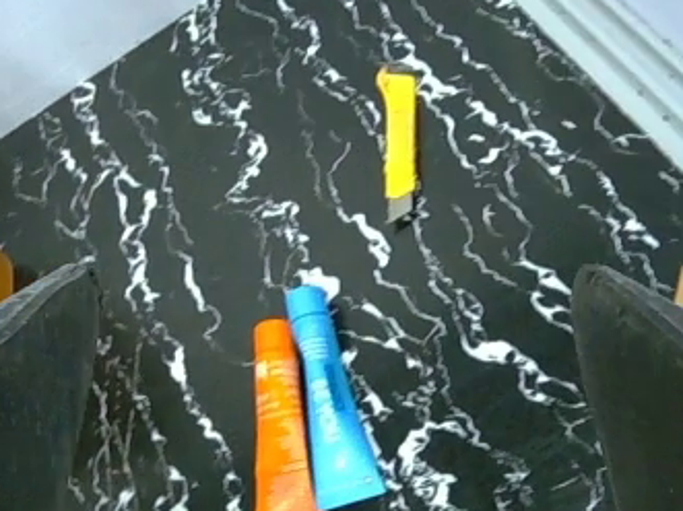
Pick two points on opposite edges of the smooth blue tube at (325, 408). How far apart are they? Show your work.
True size ≈ 15.0 cm
Edge pixels: (292, 289), (352, 501)
Apparent size = sqrt((352 - 292)^2 + (501 - 289)^2) = 220 px
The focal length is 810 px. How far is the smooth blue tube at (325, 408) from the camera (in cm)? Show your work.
Depth = focal length * true size / apparent size = 810 * 15.0 / 220 = 55.2 cm
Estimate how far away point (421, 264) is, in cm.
58.9
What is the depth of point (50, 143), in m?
0.788
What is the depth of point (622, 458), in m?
0.125
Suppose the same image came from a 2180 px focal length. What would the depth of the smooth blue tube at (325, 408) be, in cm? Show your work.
Depth = focal length * true size / apparent size = 2180 * 15.0 / 220 = 148.6 cm
